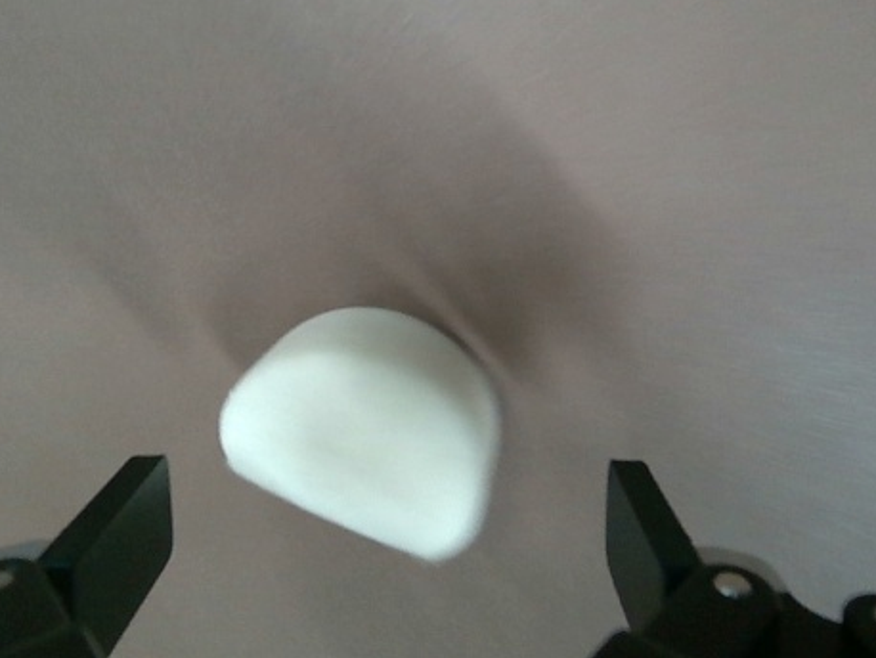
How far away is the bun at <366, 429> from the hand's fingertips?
2.0 cm.
